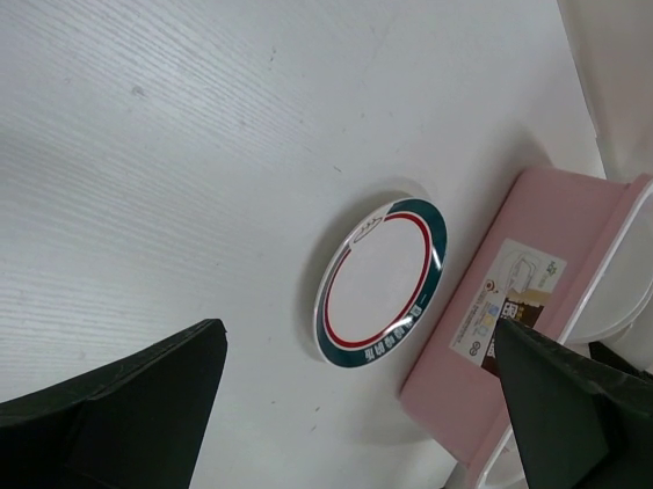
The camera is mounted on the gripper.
Q: Taking the plate near (379, 281) as the fixed target, in which direction, right or left, must the label sticker near (522, 278) travel within the frame?
[a] right [b] left
A: b
Q: Does moving the gripper forward 20 in result in the fingertips stopping short of the plate near (379, 281)?
[a] No [b] Yes
A: a
Q: If the gripper moves 6 in forward, will its fingertips undershoot the label sticker near (522, 278)?
[a] No [b] Yes
A: b
